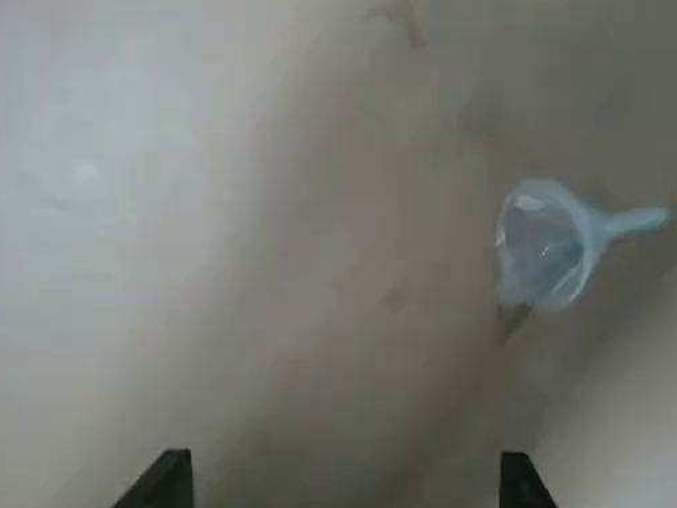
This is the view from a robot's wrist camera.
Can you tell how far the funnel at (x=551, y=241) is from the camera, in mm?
402 mm
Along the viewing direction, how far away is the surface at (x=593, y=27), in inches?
13.8 in
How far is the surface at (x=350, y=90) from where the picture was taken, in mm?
359 mm
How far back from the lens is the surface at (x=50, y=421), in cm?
43.2 cm
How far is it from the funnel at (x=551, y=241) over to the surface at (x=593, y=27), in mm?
152 mm
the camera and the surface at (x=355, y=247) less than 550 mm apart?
Yep
